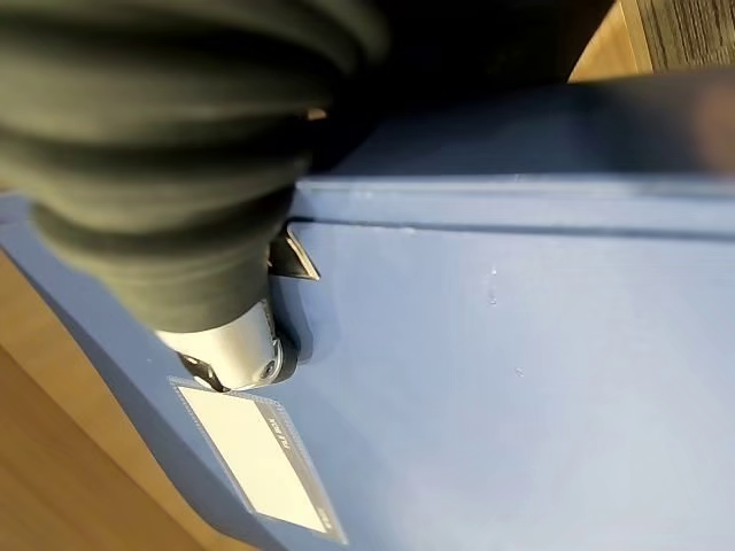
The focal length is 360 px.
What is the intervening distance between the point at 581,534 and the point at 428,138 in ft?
0.381

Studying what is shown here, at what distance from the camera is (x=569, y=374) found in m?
0.070

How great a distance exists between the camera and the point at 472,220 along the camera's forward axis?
2.33 inches

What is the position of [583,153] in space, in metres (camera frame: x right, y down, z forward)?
(0.034, -0.021, 0.053)

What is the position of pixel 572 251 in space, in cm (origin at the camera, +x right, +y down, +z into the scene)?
(3.4, -0.6, 5.5)

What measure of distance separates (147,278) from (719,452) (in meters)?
0.110

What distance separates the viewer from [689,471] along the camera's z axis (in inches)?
2.89

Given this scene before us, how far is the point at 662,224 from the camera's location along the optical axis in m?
0.050

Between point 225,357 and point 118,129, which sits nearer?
point 118,129

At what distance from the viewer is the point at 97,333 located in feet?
0.473

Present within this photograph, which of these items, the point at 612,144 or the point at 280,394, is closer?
the point at 612,144

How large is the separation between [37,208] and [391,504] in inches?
5.27

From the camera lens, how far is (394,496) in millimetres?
127

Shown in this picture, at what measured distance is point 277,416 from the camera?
0.127m

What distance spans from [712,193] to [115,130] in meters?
0.077

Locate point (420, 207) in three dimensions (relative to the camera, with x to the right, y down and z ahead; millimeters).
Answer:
(12, -15, 63)

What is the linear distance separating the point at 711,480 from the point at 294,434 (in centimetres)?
11.1

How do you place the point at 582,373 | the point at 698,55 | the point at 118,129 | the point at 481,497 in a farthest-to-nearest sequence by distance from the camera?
the point at 698,55 > the point at 481,497 > the point at 582,373 > the point at 118,129

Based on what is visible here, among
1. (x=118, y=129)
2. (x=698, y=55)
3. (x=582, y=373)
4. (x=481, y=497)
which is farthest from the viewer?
(x=698, y=55)

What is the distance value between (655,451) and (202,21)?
10.8cm

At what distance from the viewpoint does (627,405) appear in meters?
0.069

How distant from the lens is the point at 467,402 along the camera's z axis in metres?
0.086

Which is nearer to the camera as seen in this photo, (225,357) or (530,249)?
(530,249)
